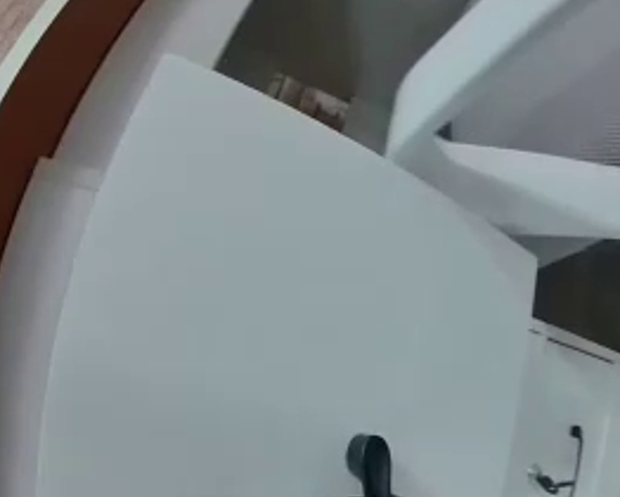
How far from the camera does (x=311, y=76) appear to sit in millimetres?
771

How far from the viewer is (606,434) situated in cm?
33.1

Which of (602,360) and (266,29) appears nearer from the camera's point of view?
(602,360)

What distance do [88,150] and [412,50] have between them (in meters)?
0.586

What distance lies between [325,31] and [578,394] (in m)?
0.716

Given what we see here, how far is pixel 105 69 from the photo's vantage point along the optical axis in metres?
0.227

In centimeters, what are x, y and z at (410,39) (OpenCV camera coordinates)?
(16.1, -37.4, 59.1)

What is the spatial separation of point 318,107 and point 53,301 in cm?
100.7

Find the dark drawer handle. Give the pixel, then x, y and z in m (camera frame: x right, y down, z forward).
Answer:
(576, 462), at (0.318, 0.251, 0.304)

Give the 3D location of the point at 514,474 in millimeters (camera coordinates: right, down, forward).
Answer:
(203, 224, 274)

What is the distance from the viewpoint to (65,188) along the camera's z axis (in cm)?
20.1

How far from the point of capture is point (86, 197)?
0.668 ft

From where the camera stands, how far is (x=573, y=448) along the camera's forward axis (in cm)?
30.7

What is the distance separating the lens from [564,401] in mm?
314

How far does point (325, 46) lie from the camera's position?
2.213 ft

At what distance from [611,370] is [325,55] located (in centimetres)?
74.0
